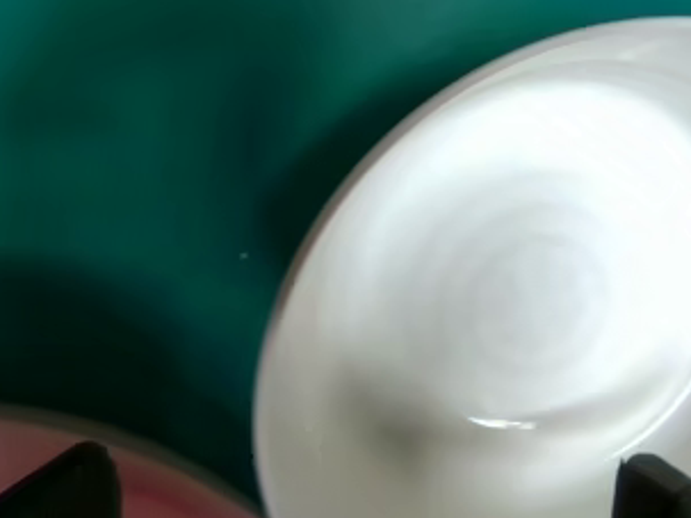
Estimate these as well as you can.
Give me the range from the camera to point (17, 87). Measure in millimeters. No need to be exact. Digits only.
139
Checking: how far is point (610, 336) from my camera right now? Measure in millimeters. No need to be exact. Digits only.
160
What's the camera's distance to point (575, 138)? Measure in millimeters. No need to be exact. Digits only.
140
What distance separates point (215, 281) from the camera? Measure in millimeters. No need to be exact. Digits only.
154
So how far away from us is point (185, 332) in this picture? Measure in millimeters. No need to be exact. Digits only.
157
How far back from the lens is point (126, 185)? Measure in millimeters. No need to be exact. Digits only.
146
